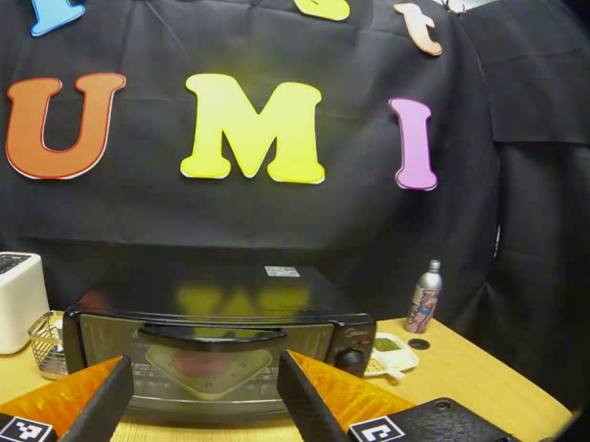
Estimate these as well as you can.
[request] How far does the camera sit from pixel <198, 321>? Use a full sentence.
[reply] Seen from the camera, pixel <198, 321> lies at a depth of 0.248 m.
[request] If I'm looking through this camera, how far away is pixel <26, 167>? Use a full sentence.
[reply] The image puts pixel <26, 167> at a depth of 0.458 m.
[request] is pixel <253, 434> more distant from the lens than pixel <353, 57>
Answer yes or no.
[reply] no
